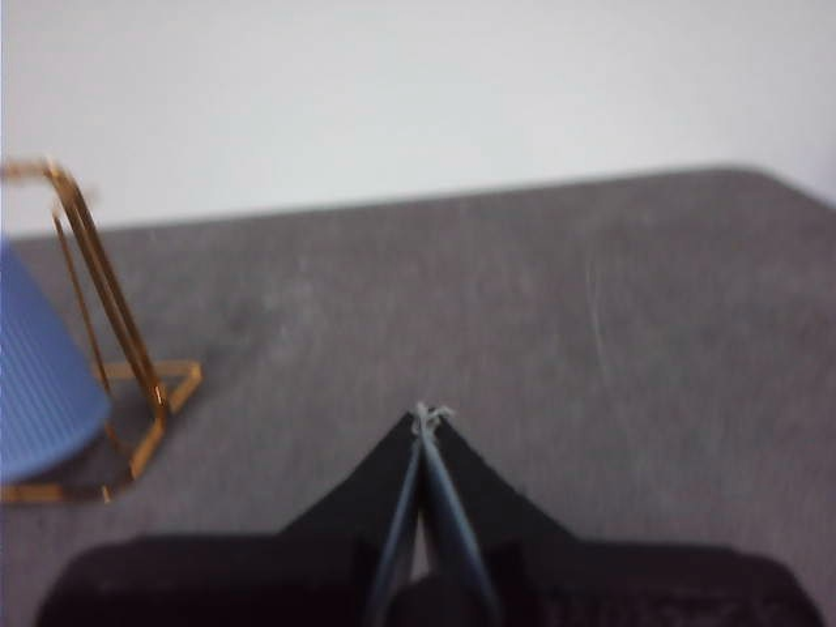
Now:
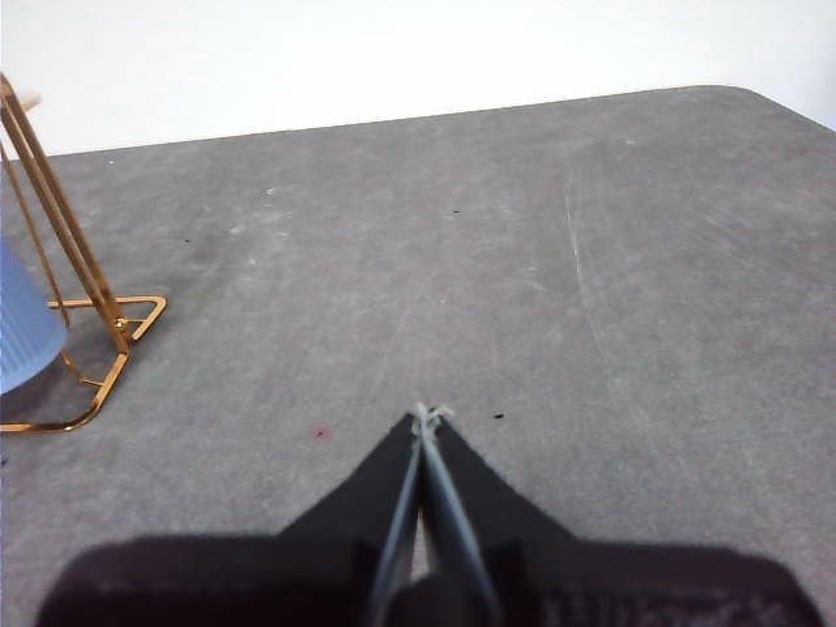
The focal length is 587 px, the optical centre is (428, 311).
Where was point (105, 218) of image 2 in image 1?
[146, 292]
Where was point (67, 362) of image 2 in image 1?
[108, 433]
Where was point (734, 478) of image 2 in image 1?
hidden
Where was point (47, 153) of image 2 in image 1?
[98, 230]
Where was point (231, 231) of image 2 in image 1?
[265, 304]
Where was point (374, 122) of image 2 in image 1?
[400, 200]
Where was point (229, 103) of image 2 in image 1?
[265, 183]
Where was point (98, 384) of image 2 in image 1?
[136, 452]
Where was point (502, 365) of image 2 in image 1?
[525, 438]
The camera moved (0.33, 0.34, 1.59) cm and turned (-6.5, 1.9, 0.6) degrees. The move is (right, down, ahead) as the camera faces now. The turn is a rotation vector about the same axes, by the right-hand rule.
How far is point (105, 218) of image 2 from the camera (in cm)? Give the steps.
Same point in image 1: (146, 292)
Lens distortion: small
Corrected for the turn = (146, 292) rotated by (6.5, -1.9, -0.6) degrees = (118, 227)
Parallax in x = 118 − 105 = 13 px
Pixels from centre = 118 − 428 = -310 px
Depth = (focal length × move right − pixels from centre × move ahead) / parallax = (587 × 0.33 − (-310) × 1.59) / 13 = (193.71 − (-492.9)) / 13 = 686.61 / 13 = 52.8 cm
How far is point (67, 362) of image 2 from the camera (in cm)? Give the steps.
Same point in image 1: (108, 433)
Lens distortion: small
Corrected for the turn = (108, 433) rotated by (6.5, -1.9, -0.6) degrees = (89, 370)
Parallax in x = 89 − 67 = 22 px
Pixels from centre = 89 − 428 = -339 px
Depth = (focal length × move right − pixels from centre × move ahead) / parallax = (587 × 0.33 − (-339) × 1.59) / 22 = (193.71 − (-539.01)) / 22 = 732.72 / 22 = 33.3 cm
